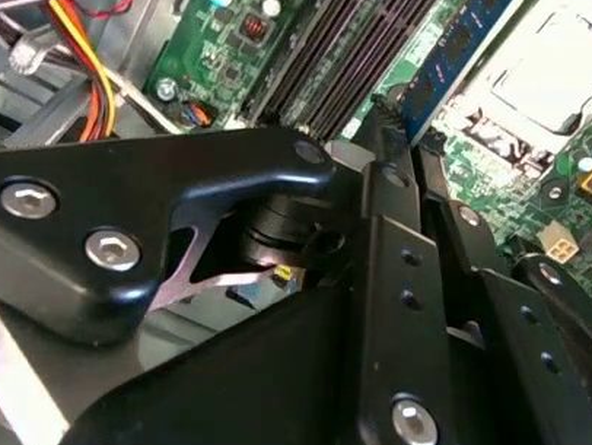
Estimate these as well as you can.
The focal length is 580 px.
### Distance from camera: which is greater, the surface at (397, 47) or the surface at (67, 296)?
I think the surface at (397, 47).

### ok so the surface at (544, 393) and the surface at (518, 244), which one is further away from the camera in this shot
It's the surface at (518, 244).

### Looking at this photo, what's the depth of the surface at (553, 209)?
That's 9.0 in.

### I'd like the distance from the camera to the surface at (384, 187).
It's about 4.6 in away.

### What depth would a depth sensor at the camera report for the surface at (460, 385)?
It's roughly 3.2 in from the lens.

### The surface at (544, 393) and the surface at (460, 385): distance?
My estimate is 0.5 in.

